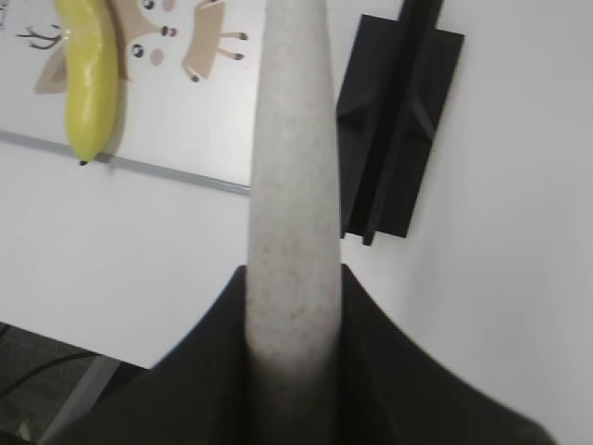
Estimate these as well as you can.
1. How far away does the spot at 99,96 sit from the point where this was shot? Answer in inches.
13.4 in from the camera.
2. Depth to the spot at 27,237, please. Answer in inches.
Maybe 15.3 in.
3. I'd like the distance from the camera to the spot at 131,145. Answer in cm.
I'd say 36.8 cm.
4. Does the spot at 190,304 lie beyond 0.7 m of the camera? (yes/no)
no
